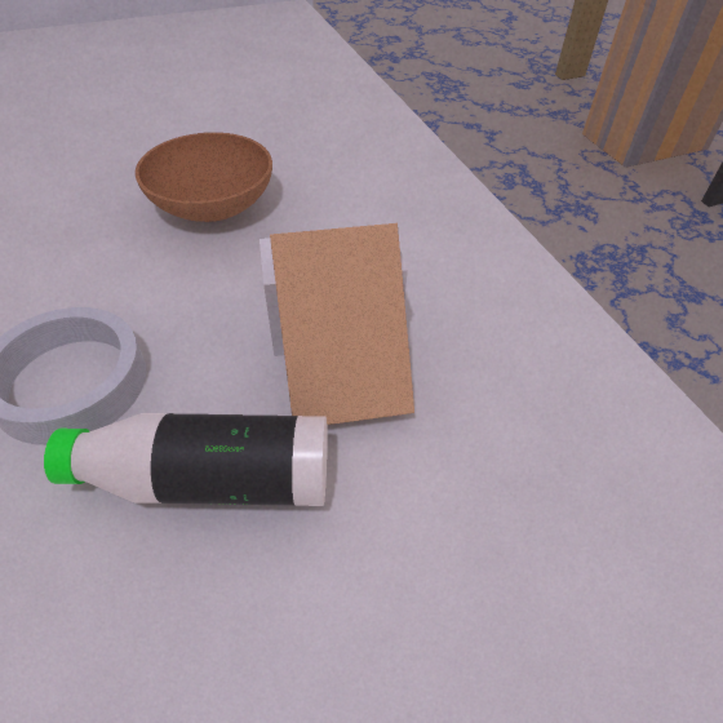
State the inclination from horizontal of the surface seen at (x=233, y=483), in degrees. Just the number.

62

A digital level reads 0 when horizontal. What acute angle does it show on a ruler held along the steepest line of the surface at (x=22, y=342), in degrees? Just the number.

89

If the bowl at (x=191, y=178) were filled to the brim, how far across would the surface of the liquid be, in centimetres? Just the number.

11

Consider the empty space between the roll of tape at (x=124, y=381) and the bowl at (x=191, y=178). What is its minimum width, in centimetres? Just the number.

11

